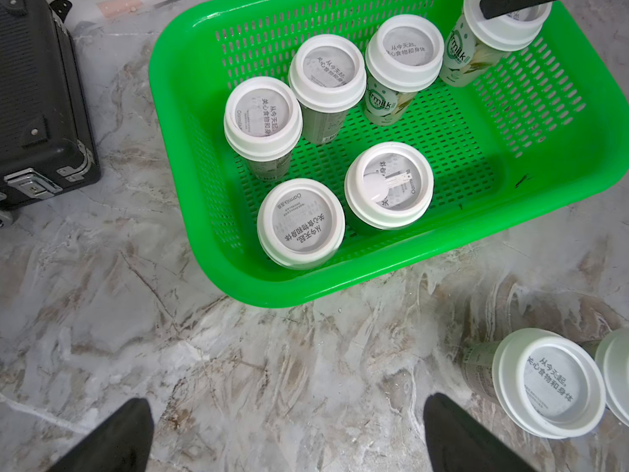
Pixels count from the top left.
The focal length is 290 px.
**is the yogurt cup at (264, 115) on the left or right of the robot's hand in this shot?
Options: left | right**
left

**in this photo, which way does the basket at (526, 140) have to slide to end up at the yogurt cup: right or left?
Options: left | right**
left

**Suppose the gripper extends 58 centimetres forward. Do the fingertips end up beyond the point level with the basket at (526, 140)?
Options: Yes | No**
Yes

